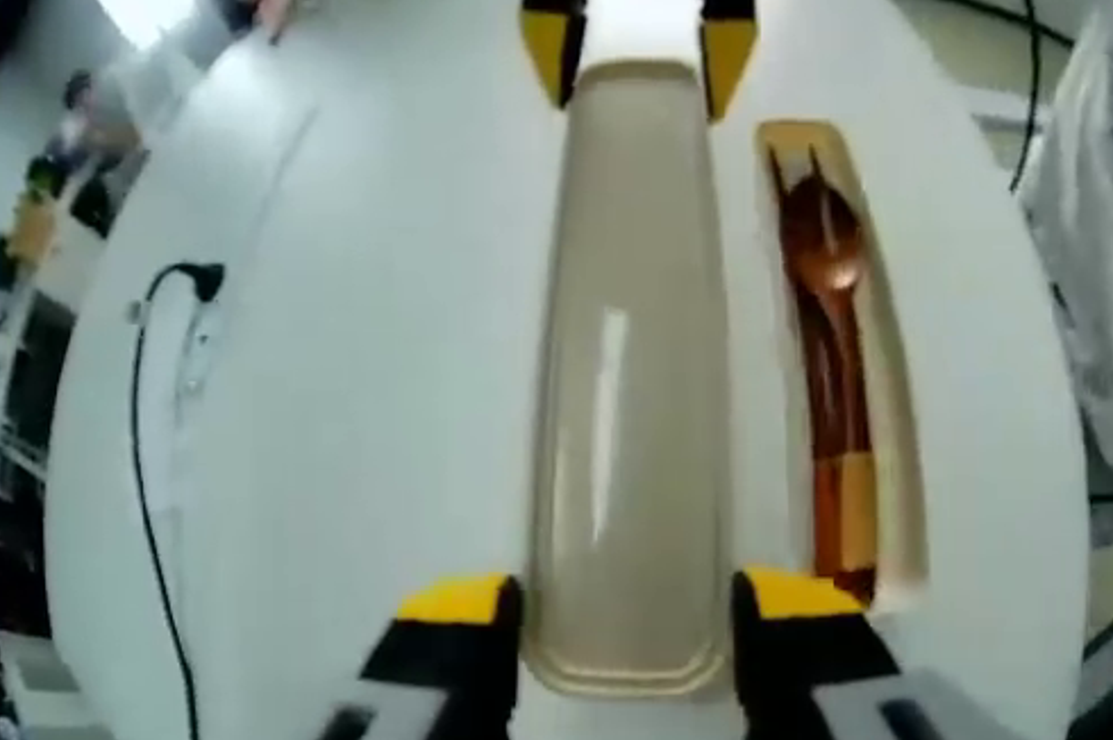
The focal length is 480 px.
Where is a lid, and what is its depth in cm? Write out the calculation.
Location: (628, 373)
Edges: (544, 376), (725, 376)
Apparent size = 725 - 544 = 181 px
Real size ~ 5.3 cm
Depth = focal length * real size / apparent size = 480 * 5.3 / 181 = 14.1 cm
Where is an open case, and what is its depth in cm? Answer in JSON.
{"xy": [905, 464], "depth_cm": 16.9}
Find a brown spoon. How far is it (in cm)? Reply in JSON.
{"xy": [821, 237], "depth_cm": 19.5}
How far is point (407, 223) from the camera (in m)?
0.263
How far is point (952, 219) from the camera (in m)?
0.217
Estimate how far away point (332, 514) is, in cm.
20.7
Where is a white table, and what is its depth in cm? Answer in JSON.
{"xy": [344, 396], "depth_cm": 22.9}
